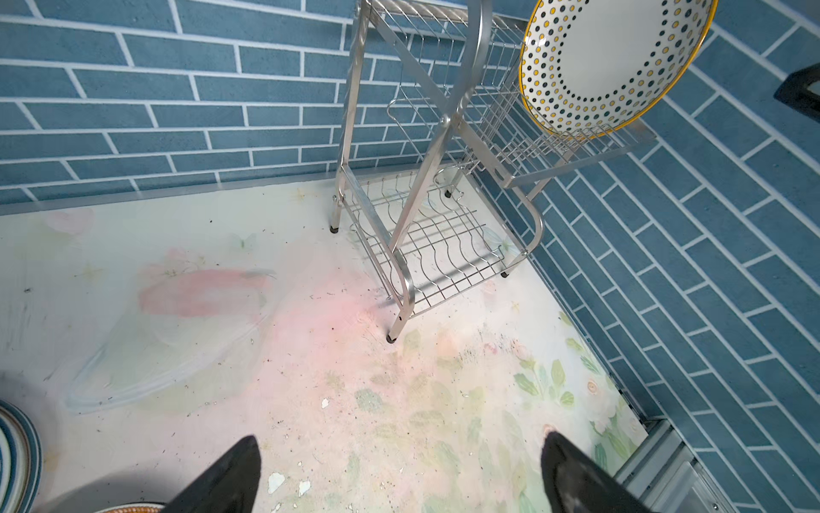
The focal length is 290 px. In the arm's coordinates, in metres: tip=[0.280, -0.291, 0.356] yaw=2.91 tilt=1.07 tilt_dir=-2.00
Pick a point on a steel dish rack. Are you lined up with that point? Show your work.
Steel dish rack: pixel (457, 111)
Where the gripper would land if lowered straight down: (313, 464)
Gap right in the picture ≈ 0.050 m
Gap up in the picture ≈ 0.215 m
Picture right, in the arm's axes = (cos(yaw), sin(yaw)) = (cos(2.91), sin(2.91)) = (-0.973, 0.230)
Picture up, in the arm's axes = (-sin(yaw), cos(yaw)) = (-0.230, -0.973)
Move = gap right · picture right + gap up · picture up = 0.050 · (-0.973, 0.230) + 0.215 · (-0.230, -0.973) = (-0.098, -0.198) m
New position = tip + move = (0.280, -0.291) + (-0.098, -0.198) = (0.182, -0.489) m
Length of the move = √((-0.098)² + (-0.198)²) = 0.221 m
Lined up (within 0.02 m)? 0.221 ≥ 0.02, so no
